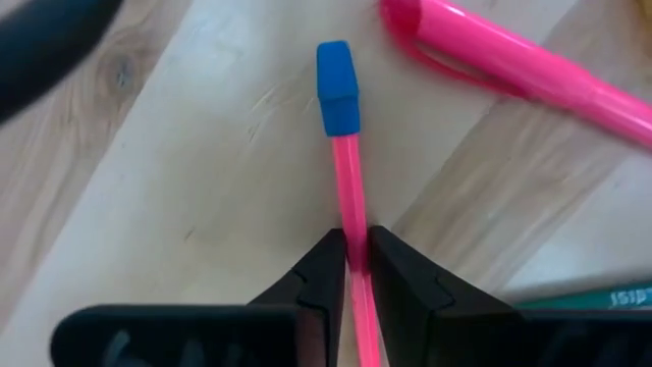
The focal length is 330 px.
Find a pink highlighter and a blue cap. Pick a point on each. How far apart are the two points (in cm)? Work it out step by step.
Pink highlighter: pixel (509, 61), depth ~ 8.0 cm
Blue cap: pixel (338, 87), depth ~ 8.3 cm
Difference in the image plane ~ 4.2 cm
Depth difference = 8.3 - 8.0 = 0.3 cm
Total distance = sqrt(difference in the image plane**2 + depth difference**2) = sqrt(4.2**2 + 0.3**2) = 4.2 cm
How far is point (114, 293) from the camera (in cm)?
10.5
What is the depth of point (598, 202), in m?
0.097
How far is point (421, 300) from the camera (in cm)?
6.2
